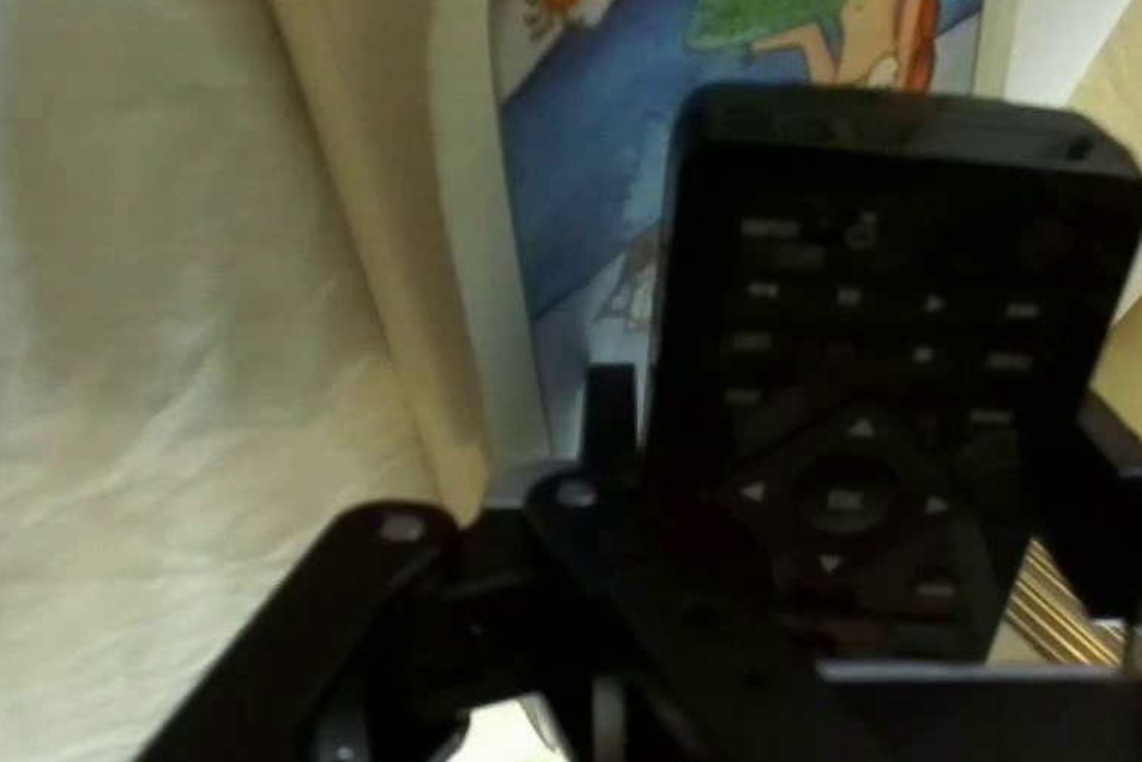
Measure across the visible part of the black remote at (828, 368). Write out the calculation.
Physical size ≈ 5.4 cm
Edges: (654, 350), (1083, 395)
Size in the image = sqrt((1083 - 654)^2 + (395 - 350)^2) = 431 px
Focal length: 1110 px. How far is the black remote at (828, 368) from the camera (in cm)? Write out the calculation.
Distance from the camera = focal length * physical size / size in the image = 1110 * 5.4 / 431 = 13.9 cm
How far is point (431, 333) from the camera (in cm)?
16.5
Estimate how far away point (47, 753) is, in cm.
16.9
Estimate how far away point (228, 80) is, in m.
0.139
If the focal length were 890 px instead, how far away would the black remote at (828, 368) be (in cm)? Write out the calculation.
Distance from the camera = focal length * physical size / size in the image = 890 * 5.4 / 431 = 11.2 cm
